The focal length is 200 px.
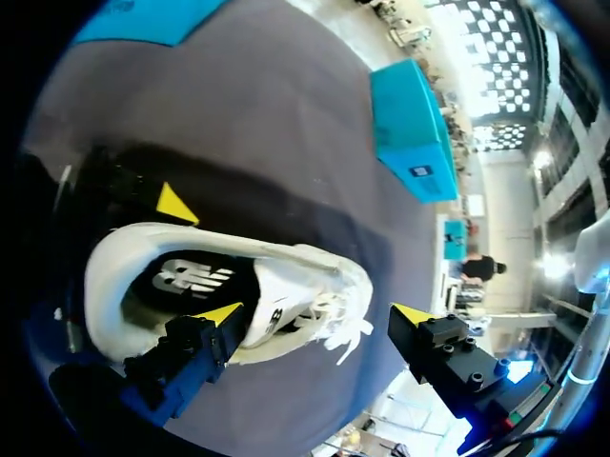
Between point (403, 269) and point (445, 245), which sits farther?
point (445, 245)

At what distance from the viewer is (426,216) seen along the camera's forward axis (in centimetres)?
68.0

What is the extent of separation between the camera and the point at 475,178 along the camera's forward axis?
4.861 meters

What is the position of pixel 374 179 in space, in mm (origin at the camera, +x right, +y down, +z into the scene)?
(109, -108, 375)

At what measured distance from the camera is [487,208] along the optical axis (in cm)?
463.1

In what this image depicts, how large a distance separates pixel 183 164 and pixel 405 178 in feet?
1.573

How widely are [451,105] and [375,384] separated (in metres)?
7.990

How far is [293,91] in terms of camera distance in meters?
0.229

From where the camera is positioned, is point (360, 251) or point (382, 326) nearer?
point (360, 251)

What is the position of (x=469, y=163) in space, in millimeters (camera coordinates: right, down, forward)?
(4984, -2342, 4947)

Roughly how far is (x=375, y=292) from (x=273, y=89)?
1.277 ft

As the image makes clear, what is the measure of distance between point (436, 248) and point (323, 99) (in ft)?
2.718

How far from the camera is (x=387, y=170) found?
0.424 meters

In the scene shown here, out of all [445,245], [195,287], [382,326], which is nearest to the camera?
[195,287]

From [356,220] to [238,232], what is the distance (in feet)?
0.663

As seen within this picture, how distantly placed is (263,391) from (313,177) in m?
0.286

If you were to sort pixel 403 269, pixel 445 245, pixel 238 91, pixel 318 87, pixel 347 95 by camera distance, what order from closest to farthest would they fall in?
pixel 238 91 → pixel 318 87 → pixel 347 95 → pixel 403 269 → pixel 445 245

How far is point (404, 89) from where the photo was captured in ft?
1.121

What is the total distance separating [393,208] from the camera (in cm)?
44.0

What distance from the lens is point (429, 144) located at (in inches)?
12.01

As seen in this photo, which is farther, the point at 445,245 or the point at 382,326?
the point at 445,245

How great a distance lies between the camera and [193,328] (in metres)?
0.064

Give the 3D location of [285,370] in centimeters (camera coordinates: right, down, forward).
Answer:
(-4.3, 17.7, 21.3)
